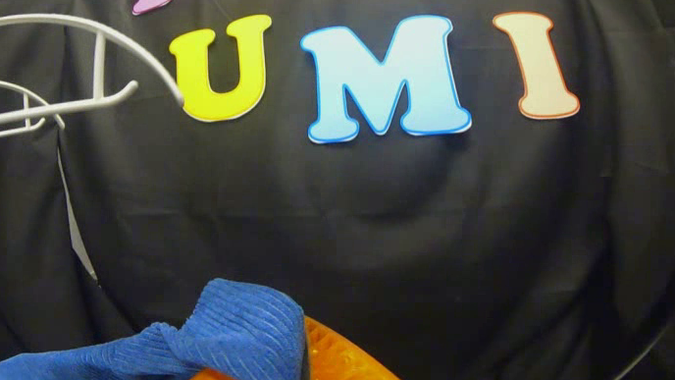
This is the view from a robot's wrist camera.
<question>Could you estimate how far the surface at column 407, row 318 is from the camera in m? No need to be exact.</question>
<answer>0.74 m</answer>
<question>Which one is closer up, the surface at column 172, row 31 or the surface at column 437, row 7?</question>
<answer>the surface at column 437, row 7</answer>
<question>Estimate how far from the lens the surface at column 271, row 268 is. I need it in m. No need to be exact.</question>
<answer>0.76 m</answer>
<question>Estimate the distance between the camera and the surface at column 271, row 26. I need it in m. No need to be exact.</question>
<answer>0.72 m</answer>
